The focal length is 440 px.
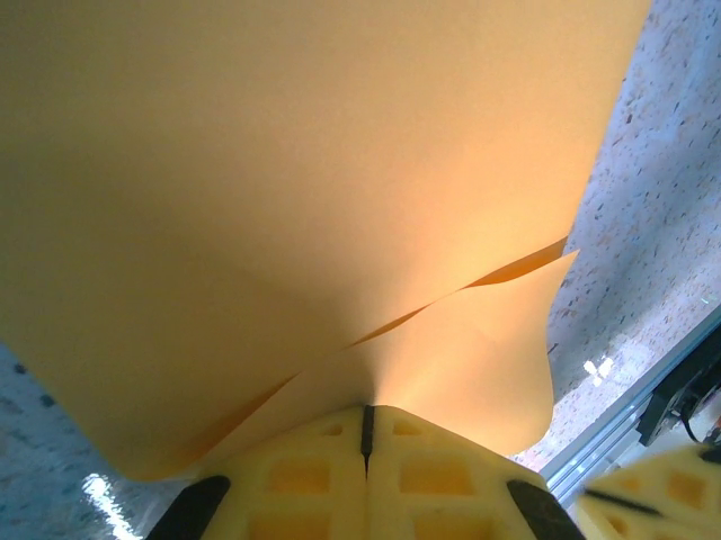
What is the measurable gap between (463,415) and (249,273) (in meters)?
0.085

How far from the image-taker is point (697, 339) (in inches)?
11.01

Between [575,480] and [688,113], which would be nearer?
[688,113]

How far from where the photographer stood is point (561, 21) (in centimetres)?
7.1

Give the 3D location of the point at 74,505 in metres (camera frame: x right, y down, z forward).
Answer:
(-0.041, 0.034, 0.062)

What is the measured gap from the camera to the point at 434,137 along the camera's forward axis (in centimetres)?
6.7

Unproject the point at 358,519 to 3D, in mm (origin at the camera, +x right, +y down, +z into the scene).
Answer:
(0, 31, 53)

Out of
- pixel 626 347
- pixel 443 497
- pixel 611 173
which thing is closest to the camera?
pixel 443 497

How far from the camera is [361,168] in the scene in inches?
2.45

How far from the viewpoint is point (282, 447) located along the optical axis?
71 millimetres

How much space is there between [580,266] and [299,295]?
3.53 inches

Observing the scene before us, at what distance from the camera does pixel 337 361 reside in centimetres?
7.9

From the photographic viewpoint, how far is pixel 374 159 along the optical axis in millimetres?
63

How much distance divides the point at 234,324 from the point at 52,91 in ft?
0.115

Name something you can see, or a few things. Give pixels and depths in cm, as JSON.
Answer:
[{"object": "paper", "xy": [282, 169], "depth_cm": 5.5}]

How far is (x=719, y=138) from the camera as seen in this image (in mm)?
136

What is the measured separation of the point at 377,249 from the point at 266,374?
0.027 m

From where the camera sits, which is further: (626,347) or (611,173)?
(626,347)
